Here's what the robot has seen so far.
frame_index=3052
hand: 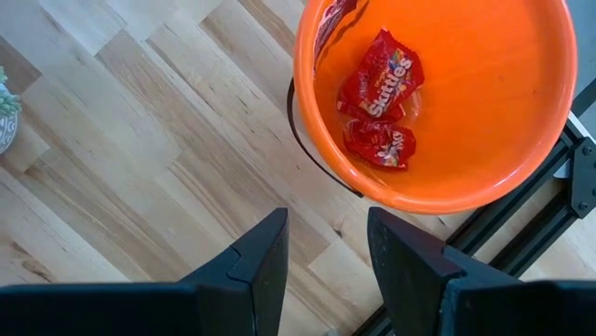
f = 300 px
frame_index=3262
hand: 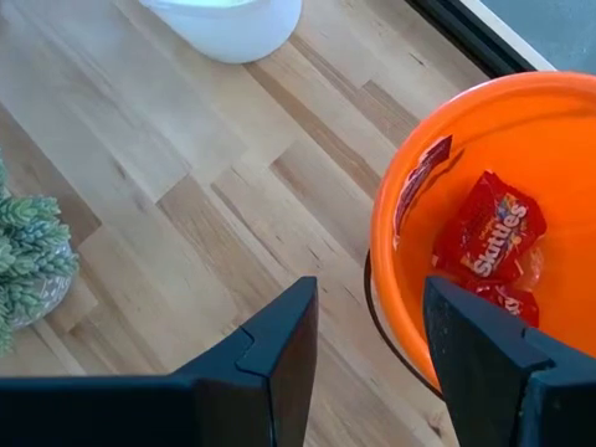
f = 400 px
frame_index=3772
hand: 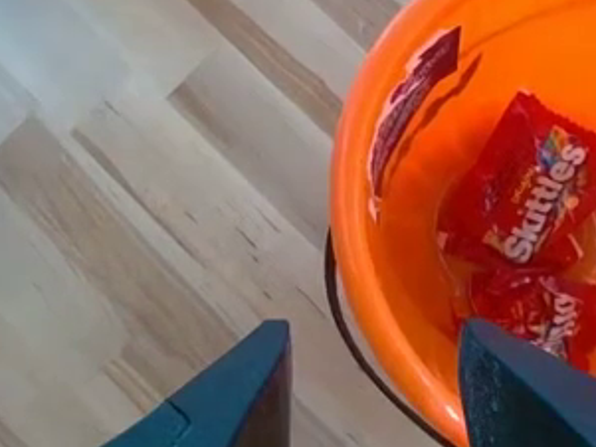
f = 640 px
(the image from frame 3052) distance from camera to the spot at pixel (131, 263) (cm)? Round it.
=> 29 centimetres
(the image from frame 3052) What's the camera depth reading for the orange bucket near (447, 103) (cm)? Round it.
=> 27 centimetres
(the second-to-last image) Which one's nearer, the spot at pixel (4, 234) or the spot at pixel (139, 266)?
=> the spot at pixel (4, 234)
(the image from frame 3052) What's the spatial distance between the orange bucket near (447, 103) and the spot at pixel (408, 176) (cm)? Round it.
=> 9 centimetres
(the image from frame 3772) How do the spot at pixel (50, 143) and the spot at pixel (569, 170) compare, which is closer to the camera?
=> the spot at pixel (569, 170)
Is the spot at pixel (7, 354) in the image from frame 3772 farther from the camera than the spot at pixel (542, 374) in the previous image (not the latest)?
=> yes
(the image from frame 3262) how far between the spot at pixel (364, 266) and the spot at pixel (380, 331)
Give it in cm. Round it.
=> 5 centimetres
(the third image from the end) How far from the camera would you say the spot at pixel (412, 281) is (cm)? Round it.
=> 7 centimetres
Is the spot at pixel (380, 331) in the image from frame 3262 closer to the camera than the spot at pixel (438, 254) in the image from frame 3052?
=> no
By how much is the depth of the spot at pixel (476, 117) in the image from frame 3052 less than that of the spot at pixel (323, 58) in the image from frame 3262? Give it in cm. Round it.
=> 11 centimetres
